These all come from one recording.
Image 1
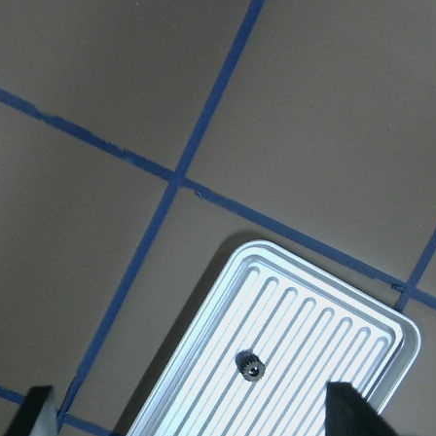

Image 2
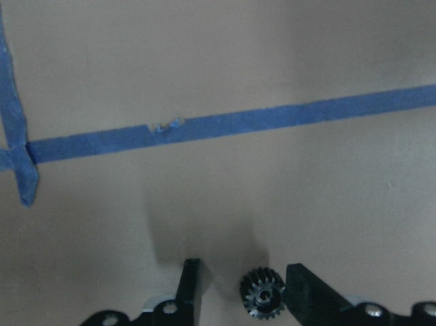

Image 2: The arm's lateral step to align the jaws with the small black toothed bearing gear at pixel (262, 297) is 0.8 centimeters right.
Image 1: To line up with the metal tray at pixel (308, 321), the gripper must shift right.
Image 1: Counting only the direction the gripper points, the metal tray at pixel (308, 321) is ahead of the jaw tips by 24.7 centimeters.
